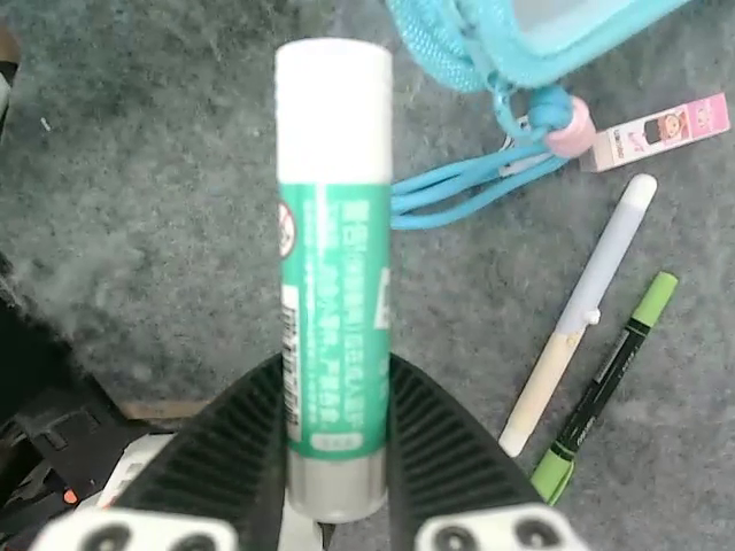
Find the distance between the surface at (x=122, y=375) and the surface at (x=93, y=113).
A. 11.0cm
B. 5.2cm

A.

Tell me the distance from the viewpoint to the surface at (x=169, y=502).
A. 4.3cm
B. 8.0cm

B.

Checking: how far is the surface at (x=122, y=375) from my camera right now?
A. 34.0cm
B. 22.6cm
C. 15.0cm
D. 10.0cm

B.

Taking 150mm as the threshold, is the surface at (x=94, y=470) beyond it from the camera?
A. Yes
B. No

A.

